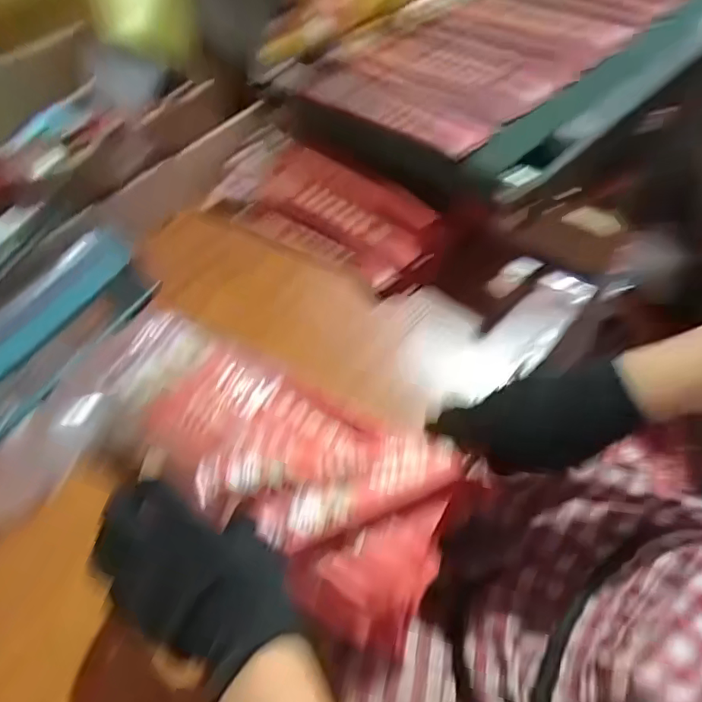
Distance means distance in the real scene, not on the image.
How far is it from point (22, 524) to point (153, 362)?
0.572 ft

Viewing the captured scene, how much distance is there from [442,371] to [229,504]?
10.71 inches

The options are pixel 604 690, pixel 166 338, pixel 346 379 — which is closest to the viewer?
pixel 604 690

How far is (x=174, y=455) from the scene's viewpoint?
426mm

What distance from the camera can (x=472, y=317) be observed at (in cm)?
56.5

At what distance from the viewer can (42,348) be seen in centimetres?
54.2

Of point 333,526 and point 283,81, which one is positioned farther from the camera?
point 283,81

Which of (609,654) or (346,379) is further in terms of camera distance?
(346,379)

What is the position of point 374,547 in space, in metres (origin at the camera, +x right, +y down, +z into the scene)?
(0.016, 0.138, 0.368)

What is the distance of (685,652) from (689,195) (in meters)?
0.976

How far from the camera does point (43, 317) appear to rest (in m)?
0.536

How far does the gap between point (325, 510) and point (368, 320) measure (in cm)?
26.2

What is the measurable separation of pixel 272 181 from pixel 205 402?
0.352 meters

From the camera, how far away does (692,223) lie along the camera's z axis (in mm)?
1027

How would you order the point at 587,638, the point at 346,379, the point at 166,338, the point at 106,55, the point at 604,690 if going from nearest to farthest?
the point at 604,690
the point at 587,638
the point at 166,338
the point at 346,379
the point at 106,55

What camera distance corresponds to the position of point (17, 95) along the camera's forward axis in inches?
40.81

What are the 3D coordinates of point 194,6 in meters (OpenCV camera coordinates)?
(-0.414, -0.914, 1.391)

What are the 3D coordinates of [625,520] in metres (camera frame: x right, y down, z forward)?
(0.220, 0.136, 0.419)

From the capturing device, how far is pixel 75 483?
1.526ft

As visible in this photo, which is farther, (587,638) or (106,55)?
(106,55)

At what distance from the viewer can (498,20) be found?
0.732 metres

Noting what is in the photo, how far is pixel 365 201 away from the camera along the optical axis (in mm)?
599

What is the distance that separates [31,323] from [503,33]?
693 millimetres
